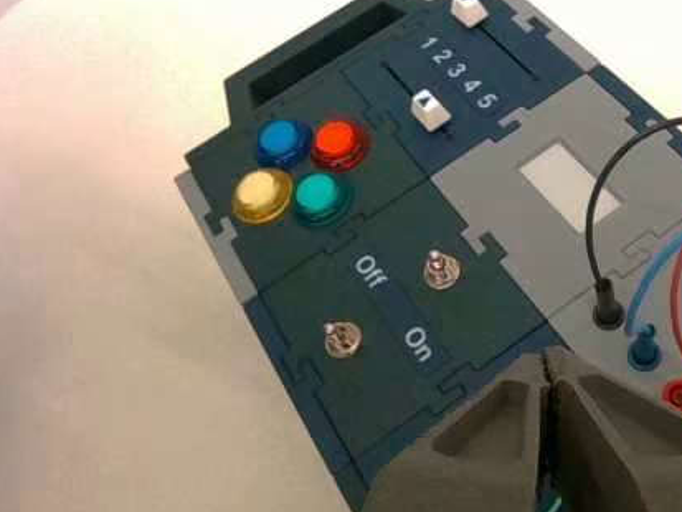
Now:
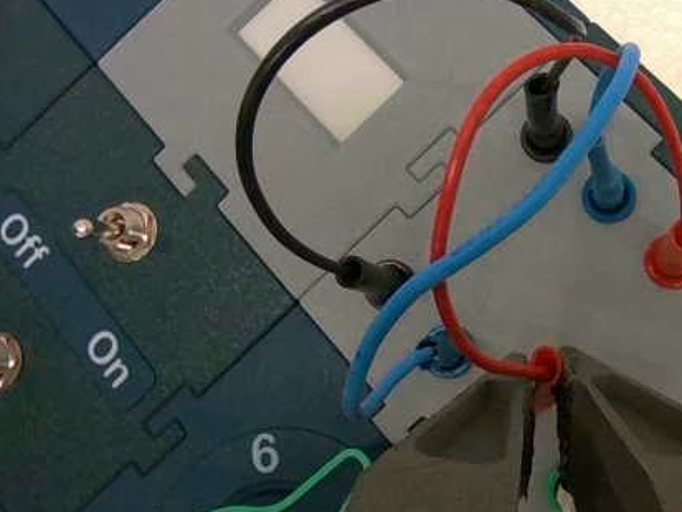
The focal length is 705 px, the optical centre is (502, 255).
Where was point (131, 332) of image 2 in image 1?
[435, 330]
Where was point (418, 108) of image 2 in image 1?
[630, 218]
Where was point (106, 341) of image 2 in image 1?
[418, 333]
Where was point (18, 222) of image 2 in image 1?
[369, 260]
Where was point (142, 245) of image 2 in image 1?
[448, 280]
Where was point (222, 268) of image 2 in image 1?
[499, 297]
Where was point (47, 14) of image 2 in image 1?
[401, 149]
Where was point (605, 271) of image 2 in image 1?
out of view
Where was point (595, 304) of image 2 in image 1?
out of view
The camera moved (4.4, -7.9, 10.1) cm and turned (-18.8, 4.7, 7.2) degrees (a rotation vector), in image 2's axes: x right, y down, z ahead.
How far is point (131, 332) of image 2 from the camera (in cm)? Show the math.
Same point in image 1: (435, 330)
Lens distortion: small
Without the rotation = (435, 330) rotated by (18.8, -4.7, -7.2) degrees = (369, 108)
Disparity in x = 369 - 131 = 238 px
Pixels from centre = 369 - 502 = -133 px
Depth = (focal length * move right - pixels from centre * move ahead) / disparity = (705 * 4.4 - (-133) * 10.1) / 238 = (3102 - (-1343.3)) / 238 = 4445.3 / 238 = 18.7 cm
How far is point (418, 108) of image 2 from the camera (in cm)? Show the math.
Same point in image 1: (630, 218)
Lens distortion: small
Without the rotation = (630, 218) rotated by (18.8, -4.7, -7.2) degrees = (557, -38)
Disparity in y = -38 - 108 = -146 px
Pixels from centre = -38 - 255 = -293 px
Depth = (focal length * move down - pixels from centre * move ahead) / disparity = (705 * (-7.9) - (-293) * 10.1) / (-146) = (-5569.5 - (-2959.3)) / (-146) = -2610.2 / (-146) = 17.9 cm
